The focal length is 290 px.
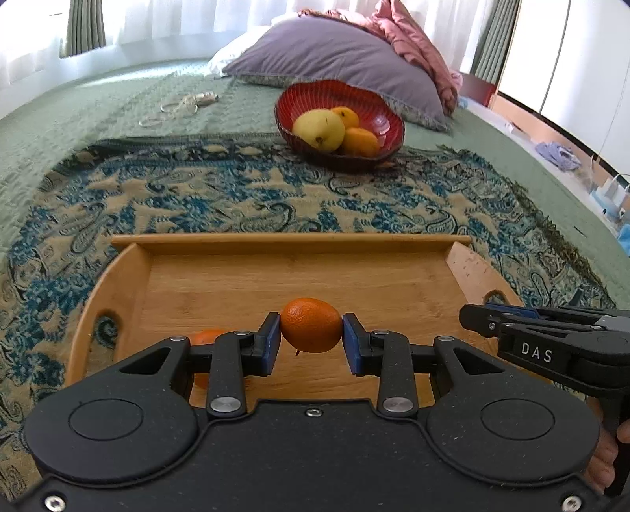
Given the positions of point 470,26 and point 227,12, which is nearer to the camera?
point 227,12

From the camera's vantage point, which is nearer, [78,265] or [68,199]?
[78,265]

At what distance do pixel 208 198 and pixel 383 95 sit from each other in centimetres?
61.0

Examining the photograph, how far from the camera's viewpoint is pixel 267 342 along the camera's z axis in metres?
0.105

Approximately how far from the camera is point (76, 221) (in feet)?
0.853

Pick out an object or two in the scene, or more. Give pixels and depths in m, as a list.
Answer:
- orange [311,330]: 0.138 m
- wooden tray [126,272]: 0.205 m

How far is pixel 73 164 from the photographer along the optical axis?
12.87 inches

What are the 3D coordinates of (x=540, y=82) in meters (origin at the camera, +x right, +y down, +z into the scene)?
(1.098, -0.801, 0.928)

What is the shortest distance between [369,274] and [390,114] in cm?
35.0

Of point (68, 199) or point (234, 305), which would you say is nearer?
point (234, 305)

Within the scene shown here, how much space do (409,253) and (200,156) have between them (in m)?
0.308

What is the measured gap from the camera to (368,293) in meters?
0.253

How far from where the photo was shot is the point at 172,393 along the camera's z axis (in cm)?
6.0

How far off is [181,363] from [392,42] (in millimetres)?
1032

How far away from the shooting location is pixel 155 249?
23.6 centimetres

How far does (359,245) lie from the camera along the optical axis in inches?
11.01

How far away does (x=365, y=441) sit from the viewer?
0.160ft

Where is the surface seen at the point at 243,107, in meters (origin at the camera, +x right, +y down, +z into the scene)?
(-0.160, -0.319, 0.601)
